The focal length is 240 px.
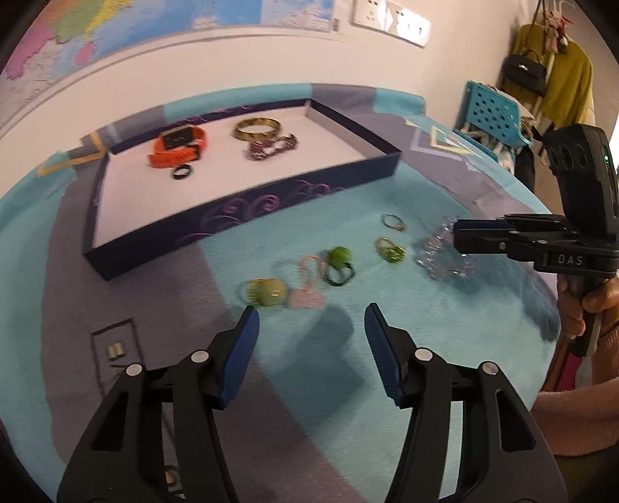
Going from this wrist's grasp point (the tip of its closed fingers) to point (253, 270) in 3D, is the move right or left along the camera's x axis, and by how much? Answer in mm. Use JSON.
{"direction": "left", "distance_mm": 37}

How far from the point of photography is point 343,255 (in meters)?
0.154

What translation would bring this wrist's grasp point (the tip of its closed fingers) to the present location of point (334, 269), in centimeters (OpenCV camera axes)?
(1.6, -2.2, 2.7)

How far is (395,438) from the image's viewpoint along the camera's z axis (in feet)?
0.295

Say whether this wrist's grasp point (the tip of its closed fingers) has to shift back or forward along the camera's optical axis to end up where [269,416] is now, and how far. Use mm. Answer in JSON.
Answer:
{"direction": "back", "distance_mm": 36}

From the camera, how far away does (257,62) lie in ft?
0.947

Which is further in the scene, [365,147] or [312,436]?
[365,147]

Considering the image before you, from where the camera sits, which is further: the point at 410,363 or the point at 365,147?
the point at 365,147

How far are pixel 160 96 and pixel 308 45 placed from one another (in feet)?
0.859

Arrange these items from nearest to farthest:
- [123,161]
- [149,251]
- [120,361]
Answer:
1. [120,361]
2. [149,251]
3. [123,161]

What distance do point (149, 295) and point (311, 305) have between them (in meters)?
0.105

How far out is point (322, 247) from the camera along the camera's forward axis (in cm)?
16.9

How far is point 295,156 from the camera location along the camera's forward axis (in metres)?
0.243

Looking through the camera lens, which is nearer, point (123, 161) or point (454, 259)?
point (454, 259)

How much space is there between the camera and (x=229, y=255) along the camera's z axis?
0.508 feet

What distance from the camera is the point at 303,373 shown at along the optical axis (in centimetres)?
11.2

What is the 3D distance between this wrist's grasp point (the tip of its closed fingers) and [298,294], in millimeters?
15

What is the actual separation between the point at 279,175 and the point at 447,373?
0.672 ft

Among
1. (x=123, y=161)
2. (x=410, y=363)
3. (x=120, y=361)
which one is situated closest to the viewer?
(x=410, y=363)

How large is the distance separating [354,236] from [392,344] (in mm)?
106

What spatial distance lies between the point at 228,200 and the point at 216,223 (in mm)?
20

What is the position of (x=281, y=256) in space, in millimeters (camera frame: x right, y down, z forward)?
(-20, 5, 159)

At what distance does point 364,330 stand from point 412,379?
65 millimetres

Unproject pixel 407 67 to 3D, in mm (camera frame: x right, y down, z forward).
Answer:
(240, -451, 428)

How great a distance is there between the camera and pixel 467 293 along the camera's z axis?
15.4 centimetres

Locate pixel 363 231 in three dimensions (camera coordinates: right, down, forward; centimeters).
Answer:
(4.1, -1.4, 18.4)

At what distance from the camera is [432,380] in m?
0.060
